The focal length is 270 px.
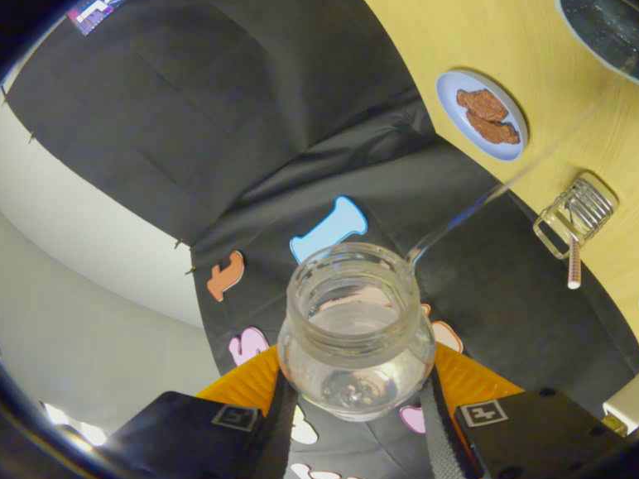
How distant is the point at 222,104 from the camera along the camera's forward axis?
0.741m

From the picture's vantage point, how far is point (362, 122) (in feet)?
3.041

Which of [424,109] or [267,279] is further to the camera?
[267,279]

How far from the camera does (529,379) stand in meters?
0.404

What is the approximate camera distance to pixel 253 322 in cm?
104.7

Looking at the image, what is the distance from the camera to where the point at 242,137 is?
90.3 centimetres

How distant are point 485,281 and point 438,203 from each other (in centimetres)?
28.5

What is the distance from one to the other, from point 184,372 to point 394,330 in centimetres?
266.2

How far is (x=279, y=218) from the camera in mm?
1139

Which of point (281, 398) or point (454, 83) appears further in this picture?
point (454, 83)

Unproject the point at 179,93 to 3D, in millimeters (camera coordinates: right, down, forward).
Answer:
(-456, -502, 634)

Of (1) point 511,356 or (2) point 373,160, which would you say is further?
(2) point 373,160

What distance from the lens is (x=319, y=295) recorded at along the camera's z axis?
0.334 ft

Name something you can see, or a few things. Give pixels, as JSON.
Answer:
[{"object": "ribbed clear glass cup", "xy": [574, 217]}, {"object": "clear open-mouthed glass bottle", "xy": [355, 332]}, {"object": "yellow wooden table", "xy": [487, 2]}]

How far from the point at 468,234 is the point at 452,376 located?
63.3 centimetres

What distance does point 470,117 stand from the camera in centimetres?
37.9

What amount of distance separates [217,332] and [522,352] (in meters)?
1.233

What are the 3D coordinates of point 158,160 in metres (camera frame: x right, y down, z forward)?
(-0.610, -0.325, 0.838)
